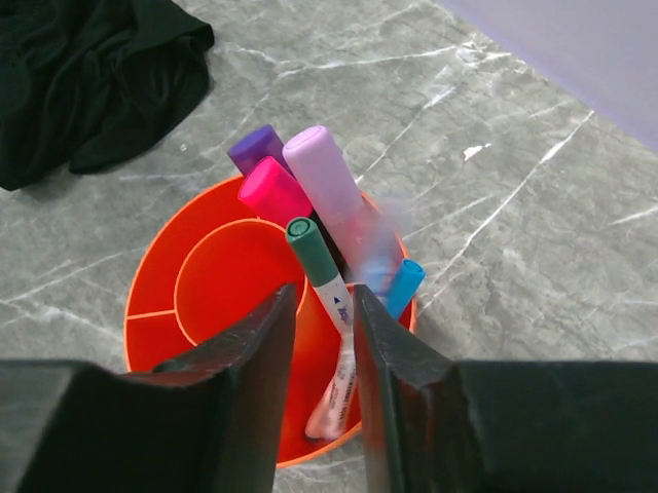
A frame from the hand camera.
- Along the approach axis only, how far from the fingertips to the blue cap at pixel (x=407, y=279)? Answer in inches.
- 0.8 in
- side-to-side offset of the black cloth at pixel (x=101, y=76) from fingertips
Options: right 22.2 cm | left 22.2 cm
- left 22.2 cm
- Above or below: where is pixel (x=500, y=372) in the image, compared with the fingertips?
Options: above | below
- below
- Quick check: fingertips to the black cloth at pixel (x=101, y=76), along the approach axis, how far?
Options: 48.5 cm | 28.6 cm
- 28.6 cm
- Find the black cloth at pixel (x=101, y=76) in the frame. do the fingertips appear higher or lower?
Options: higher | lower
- lower
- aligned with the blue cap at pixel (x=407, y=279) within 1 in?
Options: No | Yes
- No
